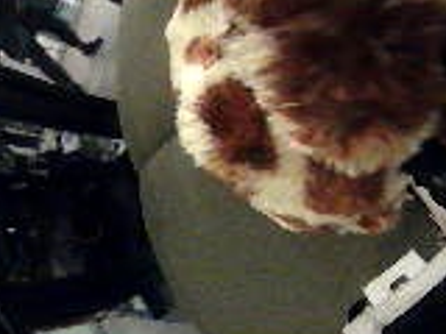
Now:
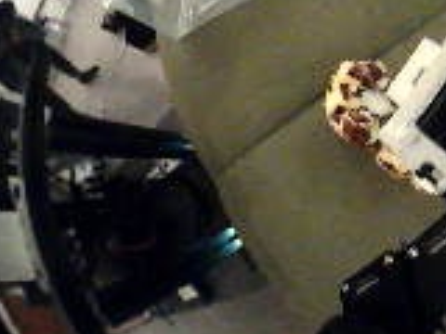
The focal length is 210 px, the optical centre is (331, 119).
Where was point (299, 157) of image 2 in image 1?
hidden
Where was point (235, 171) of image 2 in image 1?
[153, 166]
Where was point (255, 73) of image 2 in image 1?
hidden
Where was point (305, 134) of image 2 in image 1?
hidden
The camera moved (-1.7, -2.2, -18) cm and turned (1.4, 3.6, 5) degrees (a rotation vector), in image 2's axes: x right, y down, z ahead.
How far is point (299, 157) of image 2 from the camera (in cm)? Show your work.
Match in image 1: hidden, so can't triangulate
Estimated depth ~ 30.9 cm
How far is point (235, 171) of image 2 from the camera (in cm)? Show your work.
Match in image 1: (153, 166)
Lens distortion: too large to triangulate
Estimated depth ~ 33.1 cm
